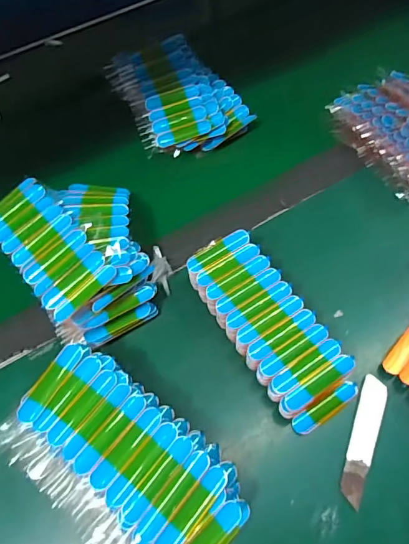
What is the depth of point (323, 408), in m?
0.34
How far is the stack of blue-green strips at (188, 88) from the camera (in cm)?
50.5
